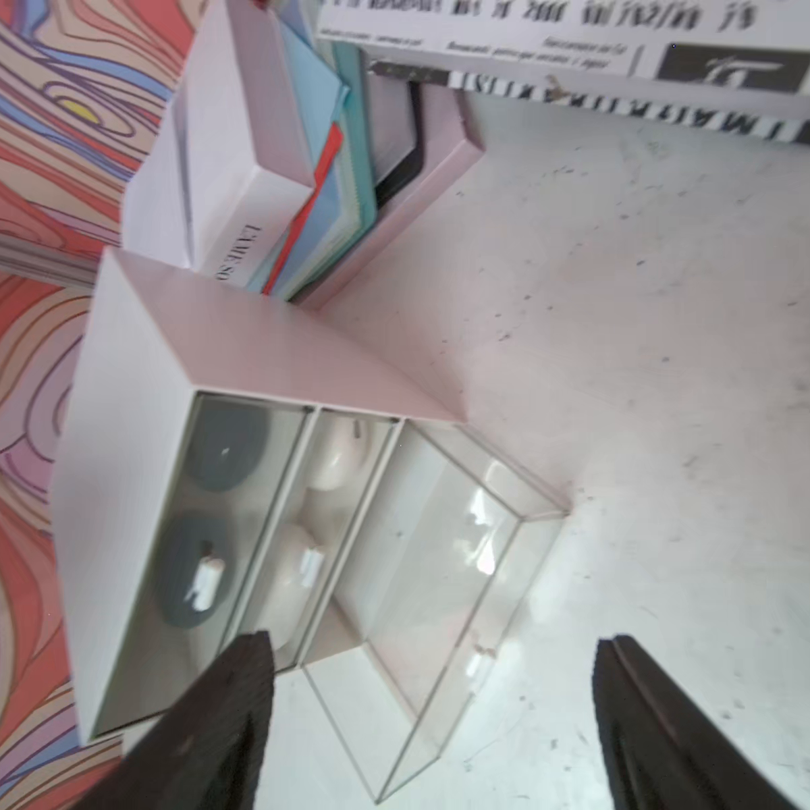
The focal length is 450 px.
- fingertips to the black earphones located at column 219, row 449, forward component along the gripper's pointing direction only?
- Roughly 8.5 centimeters
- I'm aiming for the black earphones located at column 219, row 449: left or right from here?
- Left
